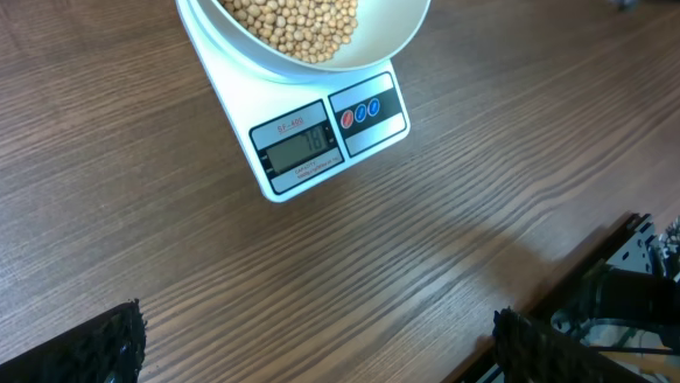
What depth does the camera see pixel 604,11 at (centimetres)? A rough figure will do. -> 51
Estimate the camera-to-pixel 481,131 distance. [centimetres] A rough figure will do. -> 41
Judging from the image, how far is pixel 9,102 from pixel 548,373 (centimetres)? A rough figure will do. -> 31
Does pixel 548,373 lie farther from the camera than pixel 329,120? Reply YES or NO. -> NO
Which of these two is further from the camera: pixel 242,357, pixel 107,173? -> pixel 242,357
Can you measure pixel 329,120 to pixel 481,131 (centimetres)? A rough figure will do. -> 19
